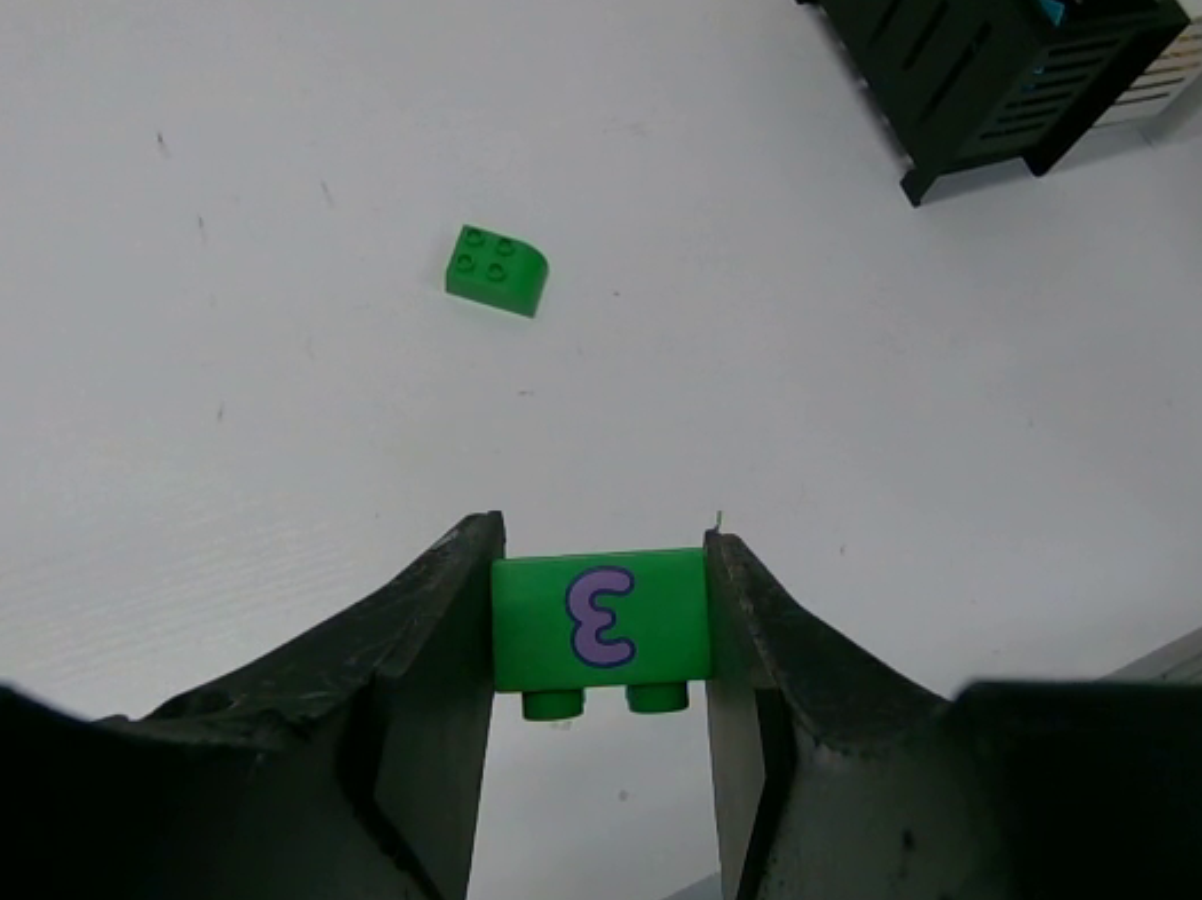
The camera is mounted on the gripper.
Input: Quick check: width of the green lego @ 497,271 in mm? Roughly is fine. Number only.
Output: 48
Input: dist the black bin @ 997,12 to the green lego @ 497,271 in mm? Roughly is fine. Number only.
Output: 284
Input: Find the distance between the black bin and the camera. In mm, please. Roughly is fine. Number only.
Output: 450
